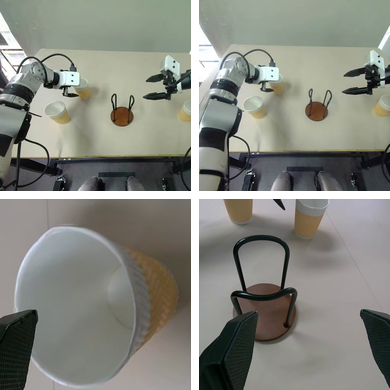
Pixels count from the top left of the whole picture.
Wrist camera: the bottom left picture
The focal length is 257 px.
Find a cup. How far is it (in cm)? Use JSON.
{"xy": [94, 313], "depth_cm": 19.1}
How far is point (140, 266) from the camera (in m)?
0.12
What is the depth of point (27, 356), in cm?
9.3
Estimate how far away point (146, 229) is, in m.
0.19
